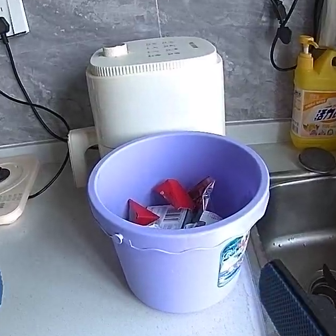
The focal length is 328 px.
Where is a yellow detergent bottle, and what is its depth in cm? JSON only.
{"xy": [324, 97], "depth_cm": 55.2}
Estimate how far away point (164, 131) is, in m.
0.441
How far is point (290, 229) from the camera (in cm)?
60.3
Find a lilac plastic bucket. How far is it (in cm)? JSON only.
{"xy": [177, 257], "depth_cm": 29.4}
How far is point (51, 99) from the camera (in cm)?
67.6
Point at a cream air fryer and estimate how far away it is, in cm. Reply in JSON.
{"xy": [156, 92], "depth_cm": 41.4}
